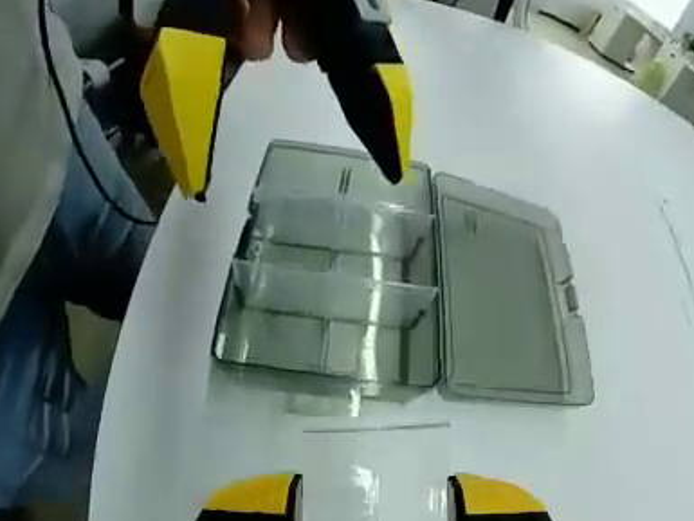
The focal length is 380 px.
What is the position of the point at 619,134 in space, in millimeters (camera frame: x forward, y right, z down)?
(493, 447, -228)

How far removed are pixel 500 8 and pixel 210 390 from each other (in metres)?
1.081

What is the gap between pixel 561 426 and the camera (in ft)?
0.719

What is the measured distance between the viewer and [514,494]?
0.077 metres

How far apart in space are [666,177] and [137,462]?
0.765 metres

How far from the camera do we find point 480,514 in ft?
0.244

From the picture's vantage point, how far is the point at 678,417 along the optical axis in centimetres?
23.1

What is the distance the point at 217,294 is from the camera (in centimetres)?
24.0

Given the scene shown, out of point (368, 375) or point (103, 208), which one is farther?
point (103, 208)

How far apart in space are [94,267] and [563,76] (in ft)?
2.603

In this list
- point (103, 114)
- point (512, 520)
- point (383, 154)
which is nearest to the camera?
point (512, 520)

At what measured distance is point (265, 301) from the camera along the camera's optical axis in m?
0.230

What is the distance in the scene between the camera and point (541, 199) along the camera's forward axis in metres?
0.344

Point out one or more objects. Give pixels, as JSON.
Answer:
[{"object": "white table", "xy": [693, 410]}, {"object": "clear grey box", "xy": [328, 301]}, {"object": "transparent divider", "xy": [377, 473]}]

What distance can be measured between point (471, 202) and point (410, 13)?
0.513 m

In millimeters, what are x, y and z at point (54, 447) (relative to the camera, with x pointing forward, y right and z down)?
(235, -266, 156)

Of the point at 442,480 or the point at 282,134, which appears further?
the point at 282,134

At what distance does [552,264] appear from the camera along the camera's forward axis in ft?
0.892
